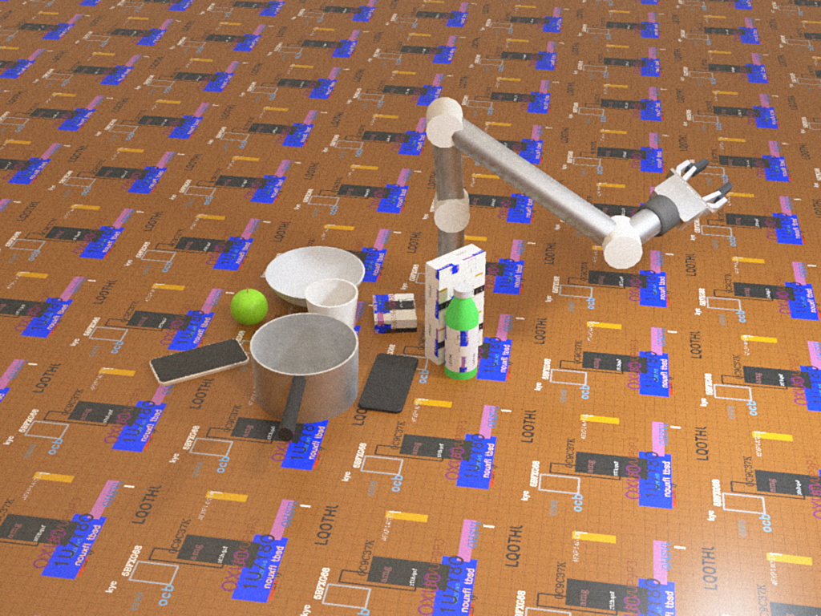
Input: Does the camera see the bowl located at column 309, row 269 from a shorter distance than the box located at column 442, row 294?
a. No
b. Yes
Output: a
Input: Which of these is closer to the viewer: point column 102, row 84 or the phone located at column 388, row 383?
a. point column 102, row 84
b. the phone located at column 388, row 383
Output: b
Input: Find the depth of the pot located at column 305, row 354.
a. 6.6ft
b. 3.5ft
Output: a
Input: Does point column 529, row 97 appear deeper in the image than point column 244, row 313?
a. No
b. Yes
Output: b
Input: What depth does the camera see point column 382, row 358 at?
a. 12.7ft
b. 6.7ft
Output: b
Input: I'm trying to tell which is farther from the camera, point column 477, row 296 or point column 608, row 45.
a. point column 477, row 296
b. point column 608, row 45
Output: b
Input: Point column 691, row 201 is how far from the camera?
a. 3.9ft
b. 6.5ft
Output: b
